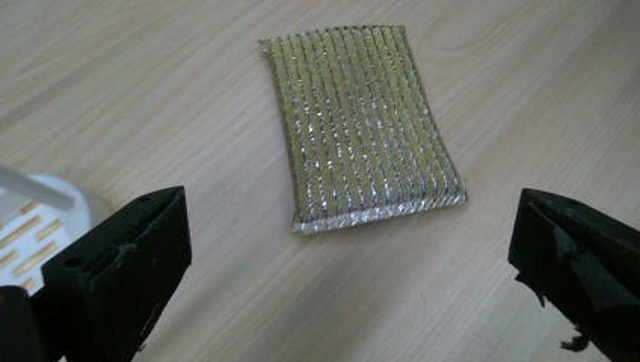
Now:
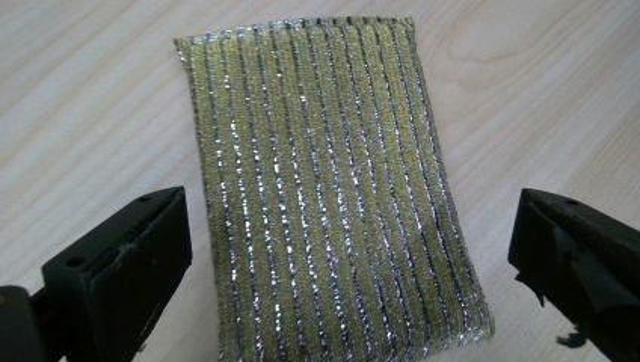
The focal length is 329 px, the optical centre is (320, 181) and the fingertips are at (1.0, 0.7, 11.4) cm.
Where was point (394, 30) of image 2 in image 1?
[393, 32]
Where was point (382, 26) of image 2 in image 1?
[386, 30]
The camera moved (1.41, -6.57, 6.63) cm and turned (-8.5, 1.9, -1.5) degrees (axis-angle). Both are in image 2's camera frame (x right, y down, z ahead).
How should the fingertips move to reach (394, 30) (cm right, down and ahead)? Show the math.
Same point in image 1: (393, 32)
Lens distortion: small
With the camera's turn undone = (393, 32) rotated by (8.5, -1.9, 1.5) degrees = (392, -28)
Shift in y = -28 - 30 = -58 px
Pixels from centre = -28 - 181 = -209 px
Depth = (focal length * move down - pixels from centre * move ahead) / shift = (329 * (-6.57) - (-209) * 6.63) / (-58) = (-2161.53 - (-1385.67)) / (-58) = -775.86 / (-58) = 13.4 cm
Right of the camera = (x - centre x) * depth / focal length = (394 - 320) * 13.4 / 329 = 3.0 cm
Down from the camera = (y - centre y) * depth / focal length = (30 - 181) * 13.4 / 329 = -6.2 cm
Offset = (right, down, depth) - fingertips = (3.0, -6.2, 13.4) - (1.0, 0.7, 11.4) = (2.0, -6.9, 2.0) cm
Between the fingers? no
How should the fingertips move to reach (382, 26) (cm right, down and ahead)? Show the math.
Same point in image 1: (386, 30)
Lens distortion: small
With the camera's turn undone = (386, 30) rotated by (8.5, -1.9, 1.5) degrees = (385, -31)
Shift in y = -31 - 26 = -57 px
Pixels from centre = -31 - 181 = -212 px
Depth = (focal length * move down - pixels from centre * move ahead) / shift = (329 * (-6.57) - (-212) * 6.63) / (-57) = (-2161.53 - (-1405.56)) / (-57) = -755.97 / (-57) = 13.3 cm
Right of the camera = (x - centre x) * depth / focal length = (382 - 320) * 13.3 / 329 = 2.5 cm
Down from the camera = (y - centre y) * depth / focal length = (26 - 181) * 13.3 / 329 = -6.3 cm
Offset = (right, down, depth) - fingertips = (2.5, -6.3, 13.3) - (1.0, 0.7, 11.4) = (1.5, -7.0, 1.9) cm
Between the fingers? no
